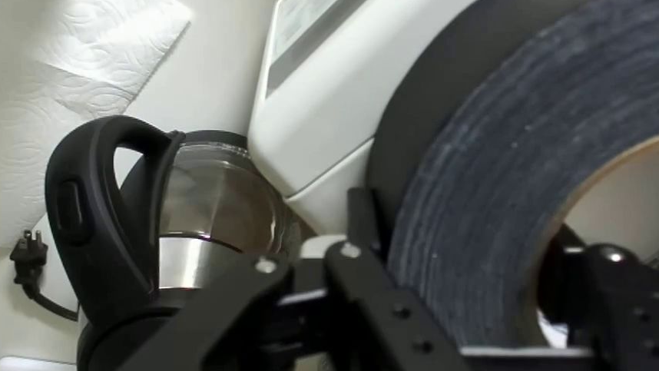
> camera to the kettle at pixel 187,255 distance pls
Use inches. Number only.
13.3
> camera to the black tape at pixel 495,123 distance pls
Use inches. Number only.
4.6
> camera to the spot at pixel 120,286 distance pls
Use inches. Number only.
12.1
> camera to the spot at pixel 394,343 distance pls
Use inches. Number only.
3.5
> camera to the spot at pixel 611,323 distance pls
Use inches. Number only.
3.7
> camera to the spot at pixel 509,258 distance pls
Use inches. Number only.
5.1
